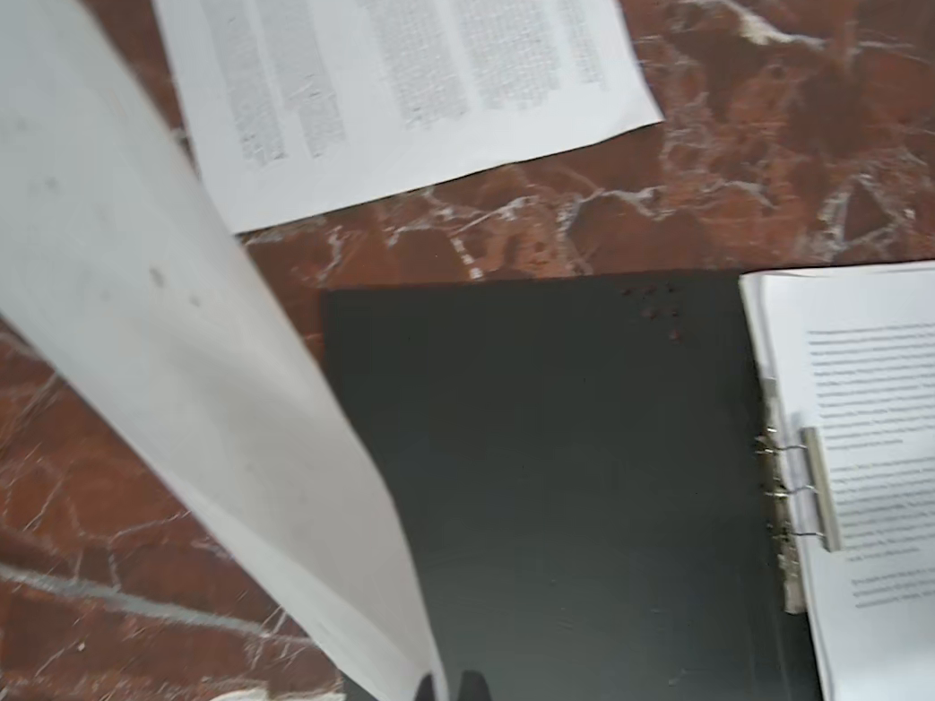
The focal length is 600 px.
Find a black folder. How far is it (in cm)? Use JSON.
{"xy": [556, 410], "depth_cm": 36.3}
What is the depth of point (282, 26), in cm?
38.1
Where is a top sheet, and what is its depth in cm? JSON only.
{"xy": [394, 21], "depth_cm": 39.3}
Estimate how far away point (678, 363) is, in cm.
38.0
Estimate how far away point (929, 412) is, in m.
0.401
